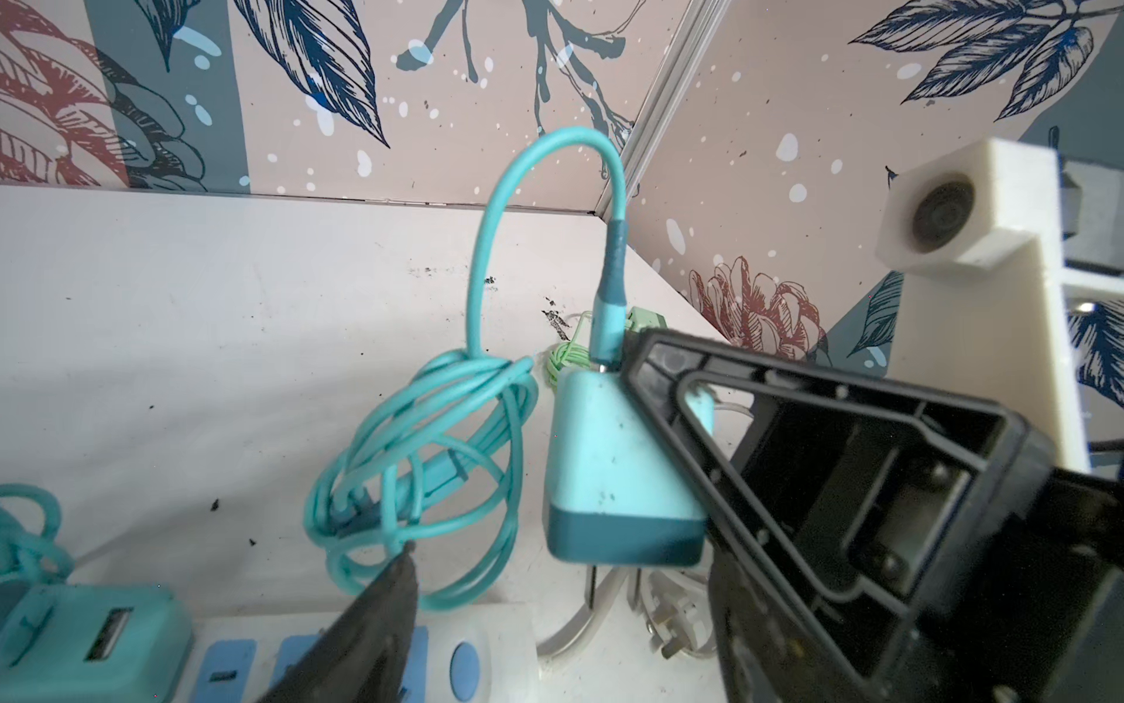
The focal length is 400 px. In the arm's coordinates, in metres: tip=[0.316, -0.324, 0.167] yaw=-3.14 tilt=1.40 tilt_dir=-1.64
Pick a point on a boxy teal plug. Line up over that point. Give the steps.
Boxy teal plug: at (613, 464)
Going straight down, the gripper lands at: (559, 566)
Gap right in the picture: about 0.004 m
Gap up in the picture: about 0.015 m
Picture right, in the arm's axes = (cos(yaw), sin(yaw)) = (cos(-3.14), sin(-3.14)) = (-1.000, -0.002)
Picture up, in the arm's axes = (-sin(yaw), cos(yaw)) = (0.002, -1.000)
Move = gap right * picture right + gap up * picture up = 0.004 * (-1.000, -0.002) + 0.015 * (0.002, -1.000) = (-0.004, -0.015) m
Target = tip + move = (0.316, -0.324) + (-0.004, -0.015) = (0.312, -0.339) m
Length of the move = sqrt((-0.004)^2 + (-0.015)^2) = 0.016 m
Lined up to begin with (within 0.02 m)? 0.016 < 0.02, so yes
